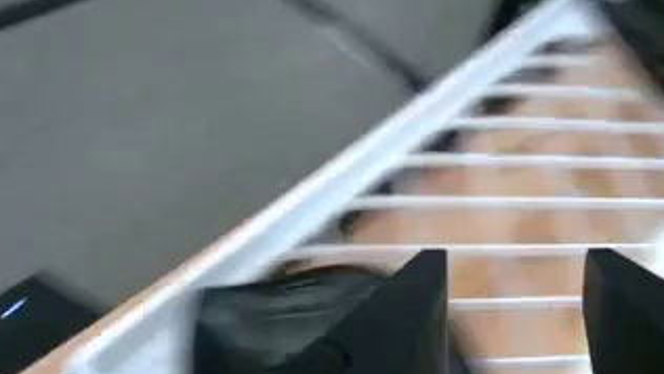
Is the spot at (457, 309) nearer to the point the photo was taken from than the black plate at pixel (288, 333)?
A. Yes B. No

B.

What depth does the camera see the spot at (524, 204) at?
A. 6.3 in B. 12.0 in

B.

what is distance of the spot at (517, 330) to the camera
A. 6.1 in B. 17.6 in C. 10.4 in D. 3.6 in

C.

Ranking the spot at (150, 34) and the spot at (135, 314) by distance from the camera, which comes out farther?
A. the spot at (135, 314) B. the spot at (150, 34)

B.

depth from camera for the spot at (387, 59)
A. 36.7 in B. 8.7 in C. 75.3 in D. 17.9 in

C.

